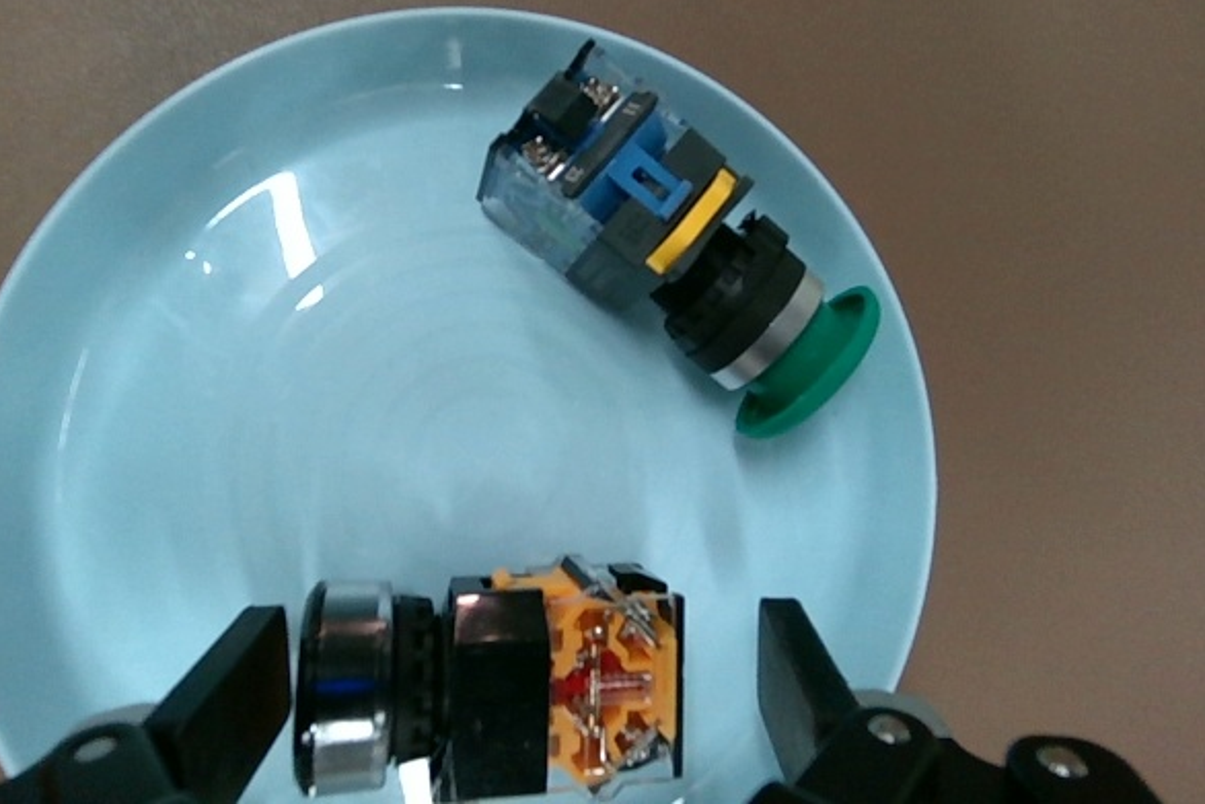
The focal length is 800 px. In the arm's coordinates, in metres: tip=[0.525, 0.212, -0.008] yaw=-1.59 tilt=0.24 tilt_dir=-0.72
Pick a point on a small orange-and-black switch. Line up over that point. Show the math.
Small orange-and-black switch: at (500, 687)
Spot straight below the gripper: (528, 620)
Gap right in the image ≈ -0.007 m
Gap up in the image ≈ -0.003 m
Image right, in the arm's axes = (cos(yaw), sin(yaw)) = (cos(-1.59), sin(-1.59)) = (-0.019, -1.000)
Image up, in the arm's axes = (-sin(yaw), cos(yaw)) = (1.000, -0.019)
Move = gap right × image right + gap up × image up = -0.007 × (-0.019, -1.000) + (-0.003) × (1.000, -0.019) = (-0.003, 0.007) m
Goal = tip + move = (0.525, 0.212) + (-0.003, 0.007) = (0.522, 0.219) m
Distance to move = √((-0.003)² + 0.007²) = 0.008 m
Already lined up (within 0.02 m)? 0.008 < 0.02, so yes
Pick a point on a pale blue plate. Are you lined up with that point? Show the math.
Pale blue plate: at (163, 414)
Spot straight below the gripper: (528, 620)
Gap right in the image ≈ -0.072 m
Gap up in the image ≈ 0.045 m
Image right, in the arm's axes = (cos(yaw), sin(yaw)) = (cos(-1.59), sin(-1.59)) = (-0.019, -1.000)
Image up, in the arm's axes = (-sin(yaw), cos(yaw)) = (1.000, -0.019)
Move = gap right × image right + gap up × image up = -0.072 × (-0.019, -1.000) + 0.045 × (1.000, -0.019) = (0.046, 0.071) m
Goal = tip + move = (0.525, 0.212) + (0.046, 0.071) = (0.571, 0.283) m
Distance to move = √(0.046² + 0.071²) = 0.085 m
Lined up (within 0.02 m)? 0.085 ≥ 0.02, so no
